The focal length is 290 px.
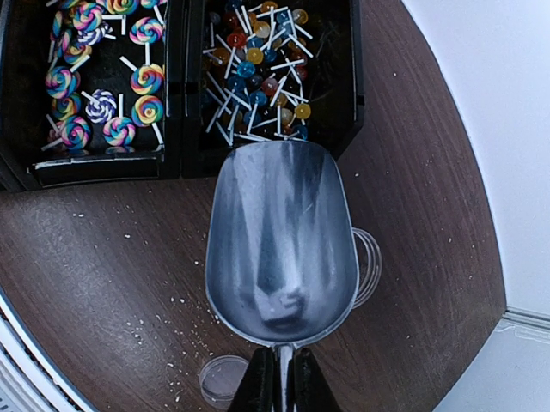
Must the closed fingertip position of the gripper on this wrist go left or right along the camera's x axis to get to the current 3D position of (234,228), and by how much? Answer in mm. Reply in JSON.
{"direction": "left", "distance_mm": 20}

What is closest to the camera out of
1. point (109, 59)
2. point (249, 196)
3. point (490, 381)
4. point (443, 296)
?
point (249, 196)

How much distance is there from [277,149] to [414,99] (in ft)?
1.189

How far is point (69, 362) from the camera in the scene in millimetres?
216

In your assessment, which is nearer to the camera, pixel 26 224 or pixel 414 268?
pixel 26 224

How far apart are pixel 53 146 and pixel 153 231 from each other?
123 mm

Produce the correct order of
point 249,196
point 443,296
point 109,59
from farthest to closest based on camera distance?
point 443,296 > point 109,59 > point 249,196

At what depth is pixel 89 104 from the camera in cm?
18.2

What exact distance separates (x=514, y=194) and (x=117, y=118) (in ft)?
2.104

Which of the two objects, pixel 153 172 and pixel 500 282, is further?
pixel 500 282

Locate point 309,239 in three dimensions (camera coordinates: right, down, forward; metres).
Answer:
(0.012, 0.014, 0.118)

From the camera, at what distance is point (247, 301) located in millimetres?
102

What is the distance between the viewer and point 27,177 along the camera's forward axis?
0.150 meters

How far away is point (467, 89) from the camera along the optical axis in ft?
1.419

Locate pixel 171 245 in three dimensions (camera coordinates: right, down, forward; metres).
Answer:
(-0.104, 0.040, 0.266)

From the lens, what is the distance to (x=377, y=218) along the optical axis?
1.191 ft

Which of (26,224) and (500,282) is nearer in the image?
(26,224)

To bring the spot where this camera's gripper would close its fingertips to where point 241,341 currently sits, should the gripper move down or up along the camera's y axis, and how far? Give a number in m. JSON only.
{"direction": "down", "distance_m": 0.094}

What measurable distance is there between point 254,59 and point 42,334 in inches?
13.12

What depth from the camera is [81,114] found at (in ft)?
0.593

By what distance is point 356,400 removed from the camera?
0.353m

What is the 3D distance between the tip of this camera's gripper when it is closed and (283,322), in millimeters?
14

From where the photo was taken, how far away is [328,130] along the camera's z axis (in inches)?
8.64

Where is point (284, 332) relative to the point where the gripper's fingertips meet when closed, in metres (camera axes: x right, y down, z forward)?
(0.000, -0.011, 0.000)

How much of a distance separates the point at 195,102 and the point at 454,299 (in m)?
0.510

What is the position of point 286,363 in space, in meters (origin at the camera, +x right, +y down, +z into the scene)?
(0.002, 0.048, 0.080)

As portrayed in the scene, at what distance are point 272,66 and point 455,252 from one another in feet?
1.381
